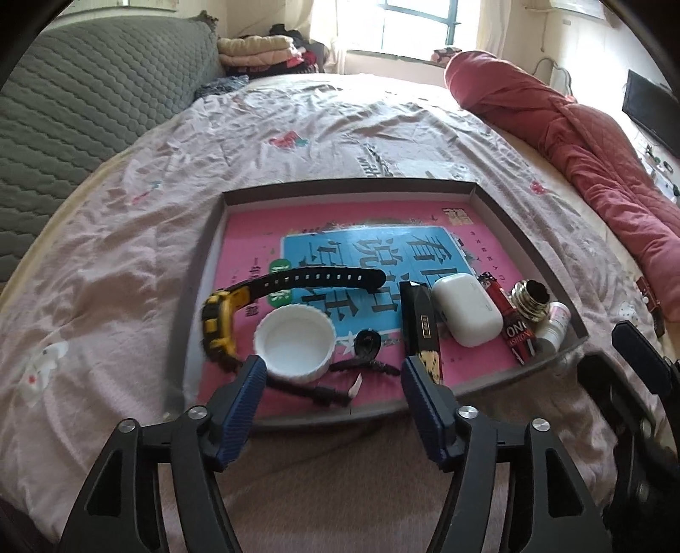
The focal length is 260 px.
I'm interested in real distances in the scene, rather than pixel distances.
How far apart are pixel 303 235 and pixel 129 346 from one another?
184 millimetres

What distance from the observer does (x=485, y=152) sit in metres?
0.440

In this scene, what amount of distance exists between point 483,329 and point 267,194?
23.6cm

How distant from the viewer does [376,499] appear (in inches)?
4.51

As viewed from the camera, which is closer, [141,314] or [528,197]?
[141,314]

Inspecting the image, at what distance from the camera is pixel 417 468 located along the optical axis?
0.126 metres

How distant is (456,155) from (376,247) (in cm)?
34.5

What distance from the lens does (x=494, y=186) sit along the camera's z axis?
1.129ft

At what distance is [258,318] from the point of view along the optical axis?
0.600ft

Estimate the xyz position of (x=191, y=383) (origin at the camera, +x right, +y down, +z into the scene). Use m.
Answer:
(-0.091, 0.058, 0.140)

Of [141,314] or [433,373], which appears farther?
[141,314]

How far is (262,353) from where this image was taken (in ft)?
0.483

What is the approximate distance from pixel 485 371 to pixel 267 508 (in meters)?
0.166

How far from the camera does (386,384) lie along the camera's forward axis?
15.4 centimetres

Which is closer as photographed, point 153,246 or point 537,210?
point 153,246

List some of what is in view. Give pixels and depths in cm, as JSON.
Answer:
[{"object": "yellow-and-black watch", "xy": [221, 323], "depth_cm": 13.6}, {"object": "grey-walled tray", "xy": [204, 272], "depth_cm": 19.4}, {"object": "pale pink printed bedsheet", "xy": [298, 141], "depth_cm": 40.5}]

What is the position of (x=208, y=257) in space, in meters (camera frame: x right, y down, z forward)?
(-0.109, -0.029, 0.203)

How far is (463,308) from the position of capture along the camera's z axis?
0.167 m
